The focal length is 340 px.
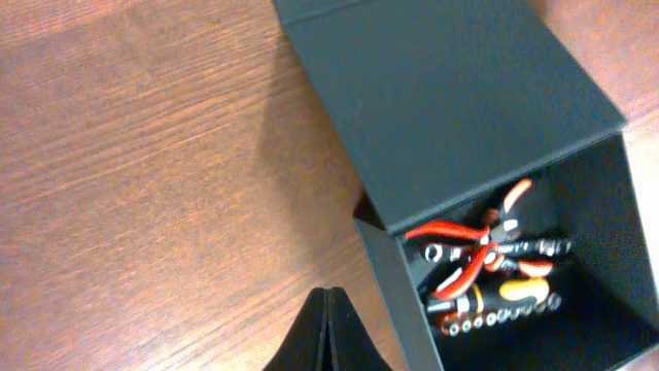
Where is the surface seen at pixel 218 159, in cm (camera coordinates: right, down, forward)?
(-8.8, -2.1, 26.4)

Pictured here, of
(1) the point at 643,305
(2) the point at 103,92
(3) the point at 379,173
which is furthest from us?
(1) the point at 643,305

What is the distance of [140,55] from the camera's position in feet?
0.811

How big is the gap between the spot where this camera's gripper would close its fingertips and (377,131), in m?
0.155

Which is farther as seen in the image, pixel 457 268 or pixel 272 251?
pixel 457 268

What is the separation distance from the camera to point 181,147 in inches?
10.15

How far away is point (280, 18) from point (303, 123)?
8.5 cm

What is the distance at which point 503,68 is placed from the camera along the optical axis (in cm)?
24.9

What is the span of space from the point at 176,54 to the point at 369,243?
212mm

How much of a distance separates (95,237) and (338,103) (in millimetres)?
207

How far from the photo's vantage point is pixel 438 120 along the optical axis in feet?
0.764

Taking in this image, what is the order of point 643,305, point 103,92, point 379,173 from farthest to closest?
1. point 643,305
2. point 103,92
3. point 379,173

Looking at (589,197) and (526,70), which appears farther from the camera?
(589,197)

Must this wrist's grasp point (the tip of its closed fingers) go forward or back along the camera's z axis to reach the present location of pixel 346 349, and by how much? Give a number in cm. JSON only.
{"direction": "back", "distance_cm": 3.5}

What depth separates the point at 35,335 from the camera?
245 millimetres

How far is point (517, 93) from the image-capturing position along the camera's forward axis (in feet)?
0.794

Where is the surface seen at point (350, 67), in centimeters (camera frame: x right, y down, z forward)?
(1.5, -8.9, 25.0)

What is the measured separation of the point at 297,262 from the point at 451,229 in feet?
0.450

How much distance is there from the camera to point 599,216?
28.7 cm

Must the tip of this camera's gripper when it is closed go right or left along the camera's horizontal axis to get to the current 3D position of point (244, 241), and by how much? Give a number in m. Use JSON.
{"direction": "left", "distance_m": 0.069}

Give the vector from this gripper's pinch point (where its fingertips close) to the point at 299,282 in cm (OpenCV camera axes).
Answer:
(-2.6, 4.9, 19.0)

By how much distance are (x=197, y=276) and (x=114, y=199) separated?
8.5 centimetres

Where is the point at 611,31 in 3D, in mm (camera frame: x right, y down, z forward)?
(284, -156, 335)

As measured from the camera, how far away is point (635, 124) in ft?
1.148

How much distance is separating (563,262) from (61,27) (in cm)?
47.6

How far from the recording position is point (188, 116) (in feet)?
0.844

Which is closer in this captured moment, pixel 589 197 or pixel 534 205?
pixel 589 197
